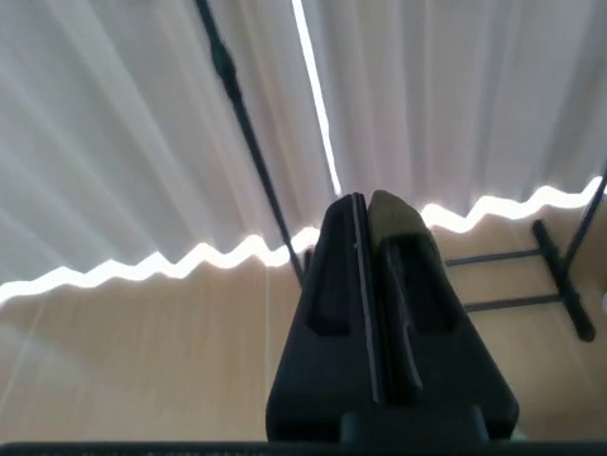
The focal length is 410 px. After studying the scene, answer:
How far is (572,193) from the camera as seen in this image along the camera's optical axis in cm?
129.2

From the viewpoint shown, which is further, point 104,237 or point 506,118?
point 104,237

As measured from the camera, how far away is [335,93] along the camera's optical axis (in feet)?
3.264

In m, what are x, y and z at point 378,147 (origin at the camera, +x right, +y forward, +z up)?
(0.207, 1.132, 0.223)

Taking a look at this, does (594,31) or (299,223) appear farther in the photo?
(299,223)

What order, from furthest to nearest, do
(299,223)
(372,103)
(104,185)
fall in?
(299,223)
(104,185)
(372,103)

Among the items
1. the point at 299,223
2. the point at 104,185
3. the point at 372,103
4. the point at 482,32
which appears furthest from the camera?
the point at 299,223

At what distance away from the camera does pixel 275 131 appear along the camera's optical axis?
1105mm

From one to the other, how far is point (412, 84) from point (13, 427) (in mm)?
1490

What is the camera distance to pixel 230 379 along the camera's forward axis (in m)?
1.214

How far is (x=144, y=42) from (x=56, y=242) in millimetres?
823

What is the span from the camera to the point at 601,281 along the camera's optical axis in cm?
112.7

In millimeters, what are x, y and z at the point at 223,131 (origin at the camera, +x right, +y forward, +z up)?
(-203, 1063, 246)

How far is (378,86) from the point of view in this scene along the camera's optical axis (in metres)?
0.987

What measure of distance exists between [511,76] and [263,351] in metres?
1.003

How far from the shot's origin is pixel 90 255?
1464 millimetres

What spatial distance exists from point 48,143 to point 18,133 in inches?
2.50

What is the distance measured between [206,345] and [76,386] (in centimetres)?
41.7

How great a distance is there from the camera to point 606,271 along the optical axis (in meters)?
1.141

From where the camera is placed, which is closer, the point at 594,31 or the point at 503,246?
the point at 594,31

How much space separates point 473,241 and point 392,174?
36.6 centimetres

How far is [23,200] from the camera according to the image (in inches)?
48.65

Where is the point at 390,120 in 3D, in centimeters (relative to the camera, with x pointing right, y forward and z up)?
(22.3, 105.6, 27.7)
